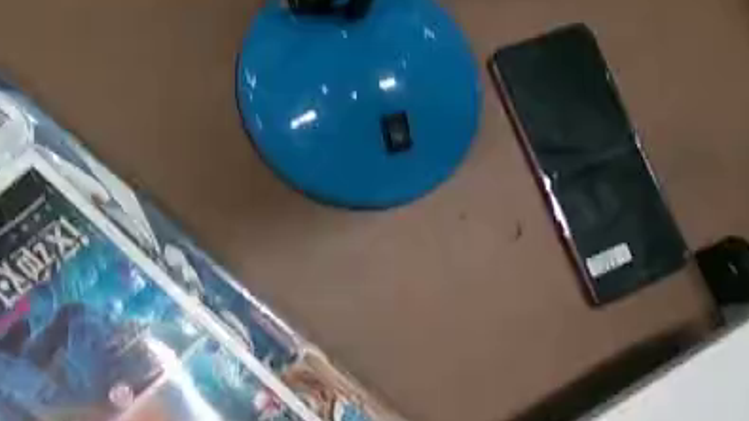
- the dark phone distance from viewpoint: 45 centimeters.
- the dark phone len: 17 centimeters.
